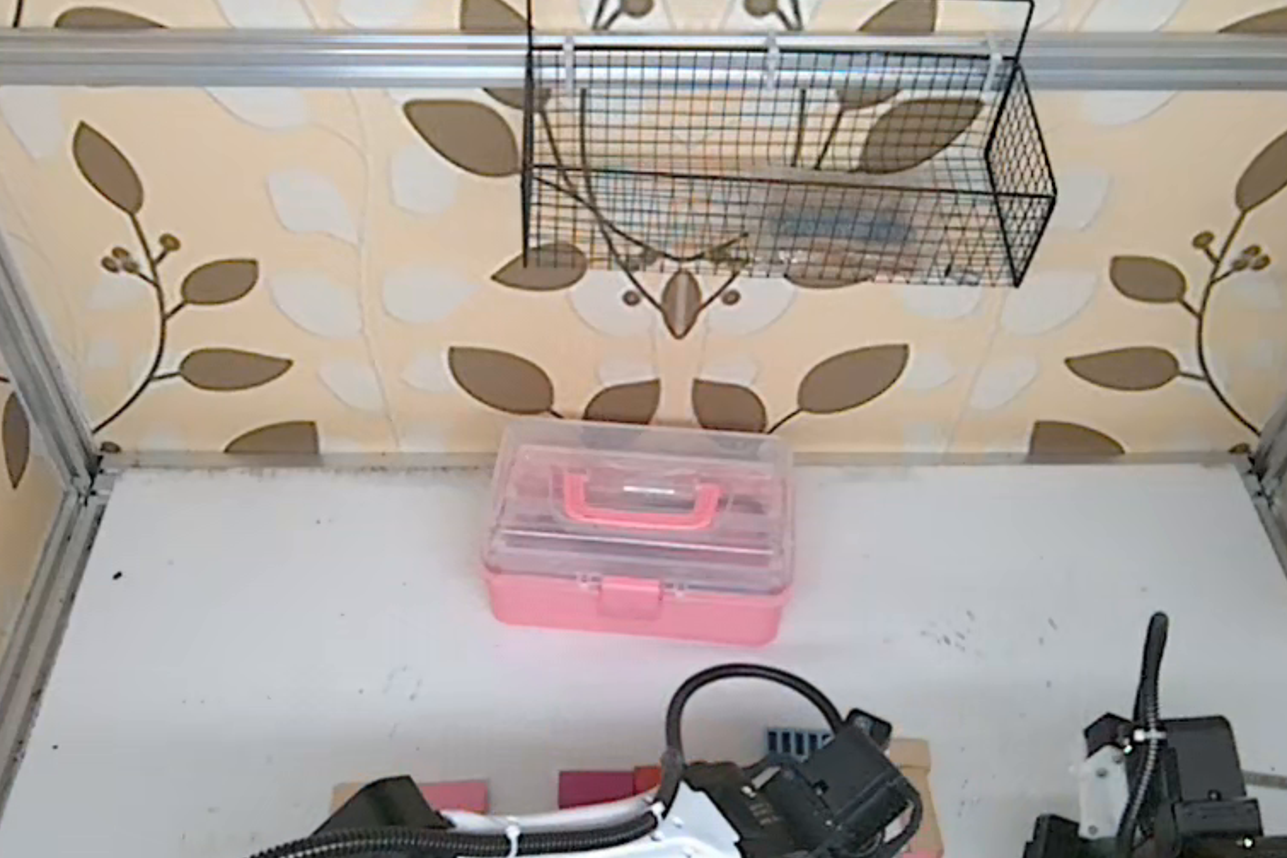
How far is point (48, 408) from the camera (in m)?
1.200
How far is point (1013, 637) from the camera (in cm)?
109.5
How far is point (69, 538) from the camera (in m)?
1.241
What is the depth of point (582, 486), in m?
1.048
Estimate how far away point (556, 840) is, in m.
0.577
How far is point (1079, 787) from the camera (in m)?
0.856
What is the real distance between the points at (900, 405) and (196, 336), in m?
0.663
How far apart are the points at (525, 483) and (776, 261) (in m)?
0.325
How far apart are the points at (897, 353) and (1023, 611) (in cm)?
26.5
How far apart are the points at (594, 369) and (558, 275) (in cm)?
10.4
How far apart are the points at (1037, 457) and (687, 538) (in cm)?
44.8
